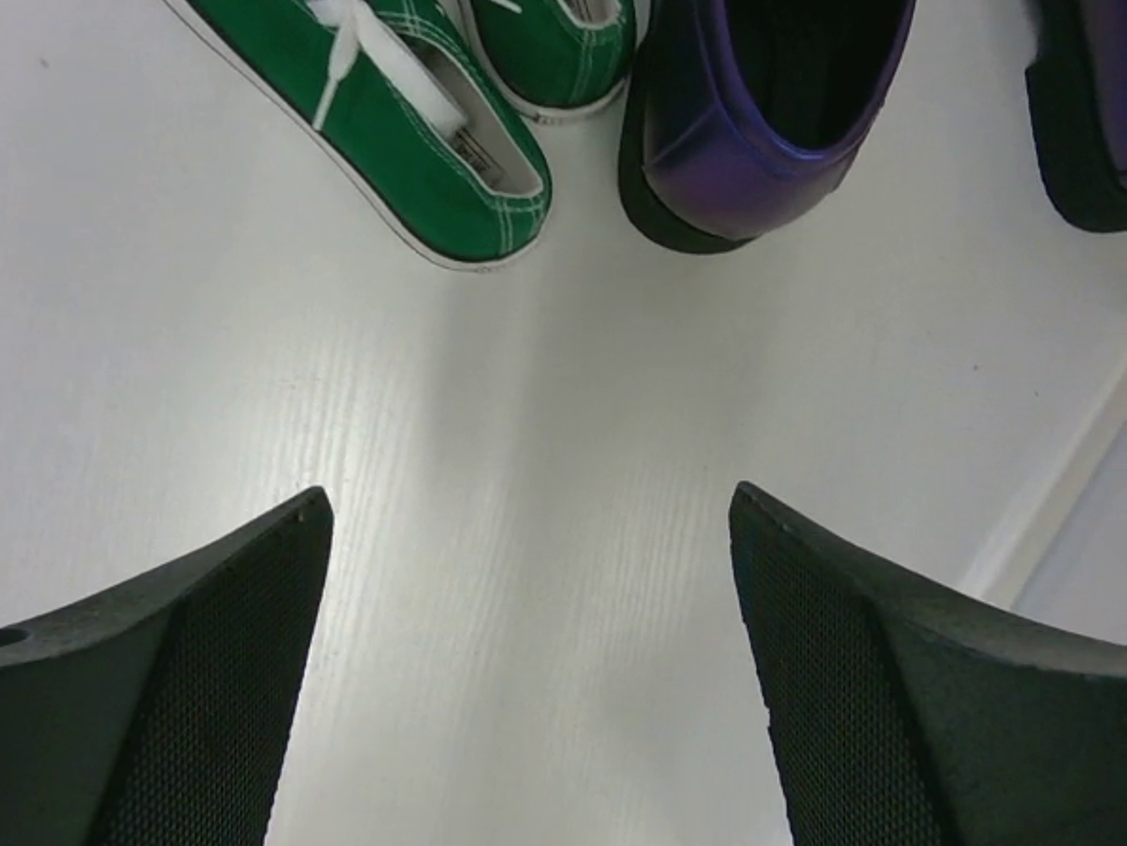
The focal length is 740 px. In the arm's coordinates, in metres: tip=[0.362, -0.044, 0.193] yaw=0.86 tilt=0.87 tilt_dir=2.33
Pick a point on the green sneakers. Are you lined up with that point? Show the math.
Green sneakers: pixel (428, 122)
Spot straight below the gripper: (484, 446)
Gap right in the image: about -0.022 m
Gap up in the image: about 0.120 m
Image right, in the arm's axes = (cos(yaw), sin(yaw)) = (cos(0.86), sin(0.86)) = (0.652, 0.758)
Image up, in the arm's axes = (-sin(yaw), cos(yaw)) = (-0.758, 0.652)
Move = gap right * image right + gap up * image up = -0.022 * (0.652, 0.758) + 0.120 * (-0.758, 0.652) = (-0.105, 0.062) m
Target = tip + move = (0.362, -0.044) + (-0.105, 0.062) = (0.257, 0.018) m
Length of the move = sqrt((-0.105)^2 + 0.062^2) = 0.122 m
Lined up (within 0.02 m)? 0.122 >= 0.02, so no
